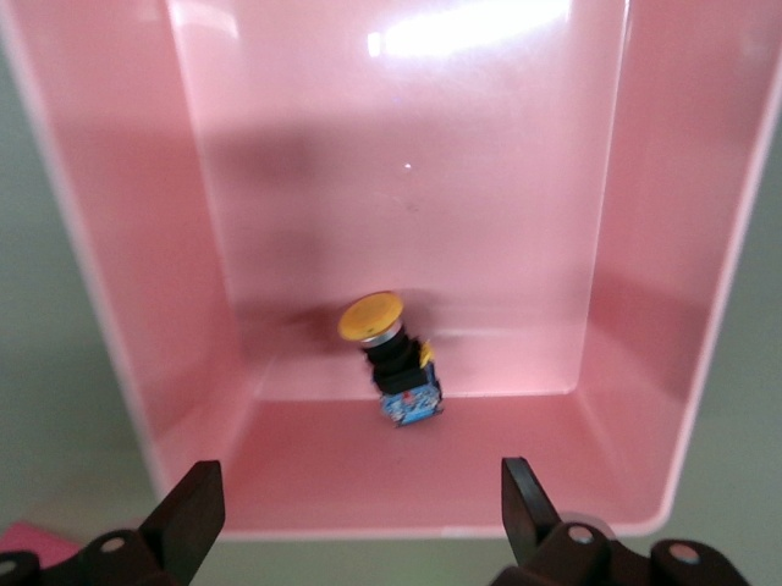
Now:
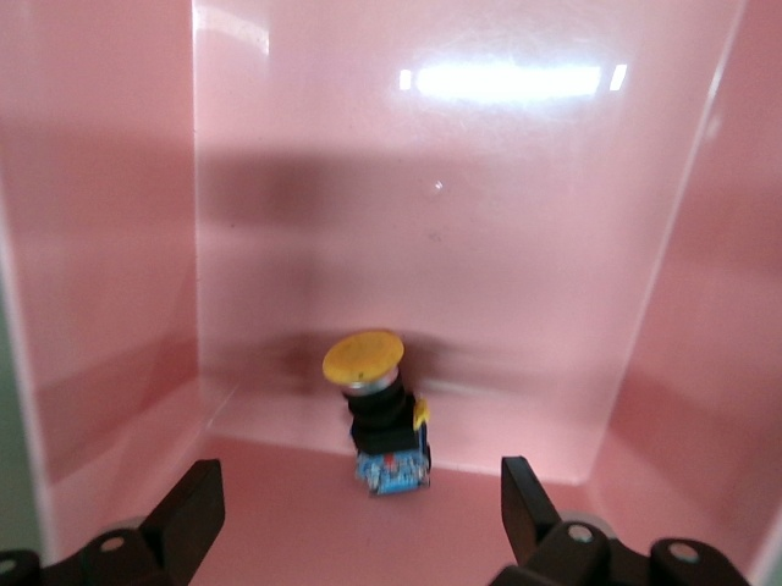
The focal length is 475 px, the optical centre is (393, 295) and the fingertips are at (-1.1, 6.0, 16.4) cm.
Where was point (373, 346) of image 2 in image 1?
[377, 306]
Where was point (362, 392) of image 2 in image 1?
[374, 344]
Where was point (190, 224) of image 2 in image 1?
[204, 206]
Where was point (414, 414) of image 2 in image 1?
[420, 355]
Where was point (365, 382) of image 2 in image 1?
[376, 336]
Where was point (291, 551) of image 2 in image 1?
[340, 474]
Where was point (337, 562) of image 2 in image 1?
[377, 476]
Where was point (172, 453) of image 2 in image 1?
[235, 417]
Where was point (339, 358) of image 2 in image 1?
[351, 320]
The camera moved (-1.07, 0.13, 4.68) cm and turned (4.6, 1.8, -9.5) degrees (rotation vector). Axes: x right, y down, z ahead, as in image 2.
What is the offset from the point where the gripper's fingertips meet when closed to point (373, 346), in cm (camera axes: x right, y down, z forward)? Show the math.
Same point in image 1: (377, 306)
Lens distortion: small
Corrected for the turn = (377, 306) rotated by (-4.6, -1.8, 9.5) degrees = (357, 340)
Disparity in x = 357 − 373 = -16 px
Pixels from centre = 357 − 393 = -36 px
Depth = (focal length × move right − pixels from centre × move ahead) / disparity = (475 × (-1.07) − (-36) × 4.68) / (-16) = (-508.25 − (-168.48)) / (-16) = -339.77 / (-16) = 21.2 cm
Right of the camera = (x − centre x) × depth / focal length = (373 − 393) × 21.2 / 475 = -0.9 cm
Down from the camera = (y − centre y) × depth / focal length = (346 − 295) × 21.2 / 475 = 2.3 cm
Offset = (right, down, depth) − fingertips = (-0.9, 2.3, 21.2) − (-1.1, 6.0, 16.4) = (0.2, -3.7, 4.8) cm
Would the fingertips close on that exact spot? no
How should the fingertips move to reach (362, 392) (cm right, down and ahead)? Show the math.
Same point in image 1: (374, 344)
Lens distortion: small
Corrected for the turn = (374, 344) rotated by (-4.6, -1.8, 9.5) degrees = (348, 378)
Disparity in x = 348 − 362 = -14 px
Pixels from centre = 348 − 393 = -45 px
Depth = (focal length × move right − pixels from centre × move ahead) / disparity = (475 × (-1.07) − (-45) × 4.68) / (-14) = (-508.25 − (-210.6)) / (-14) = -297.65 / (-14) = 21.3 cm
Right of the camera = (x − centre x) × depth / focal length = (362 − 393) × 21.3 / 475 = -1.4 cm
Down from the camera = (y − centre y) × depth / focal length = (392 − 295) × 21.3 / 475 = 4.3 cm
Offset = (right, down, depth) − fingertips = (-1.4, 4.3, 21.3) − (-1.1, 6.0, 16.4) = (-0.3, -1.7, 4.9) cm
Would the fingertips close on that exact spot? no
